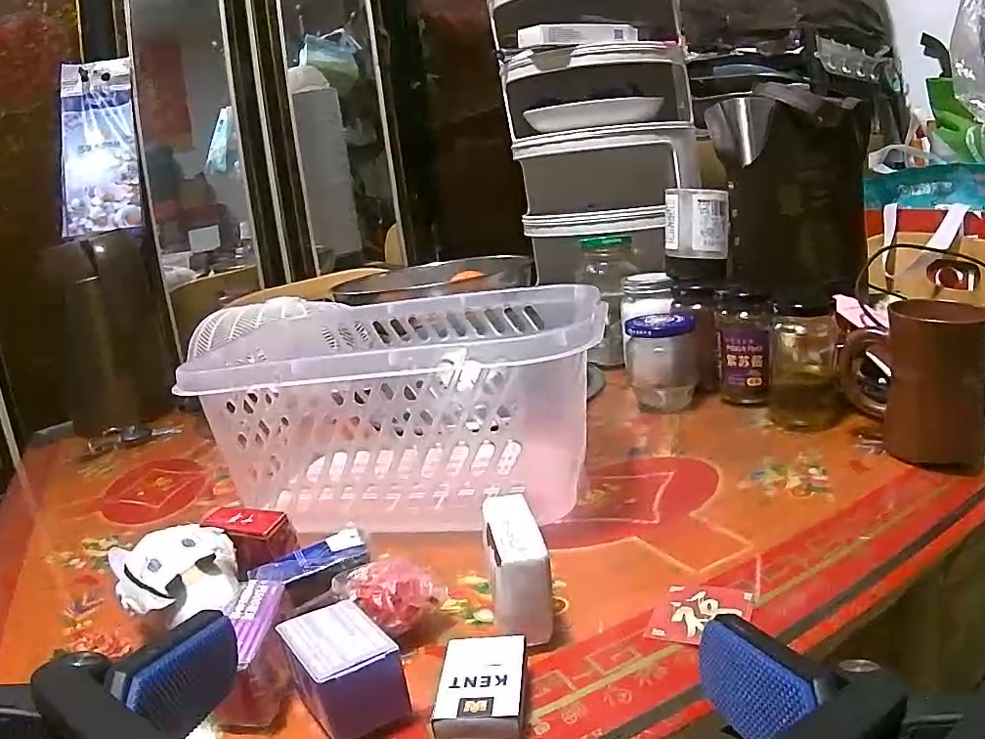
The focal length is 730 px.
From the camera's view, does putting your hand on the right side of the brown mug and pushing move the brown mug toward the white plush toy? yes
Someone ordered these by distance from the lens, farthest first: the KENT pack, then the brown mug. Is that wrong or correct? wrong
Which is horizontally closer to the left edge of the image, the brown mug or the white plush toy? the white plush toy
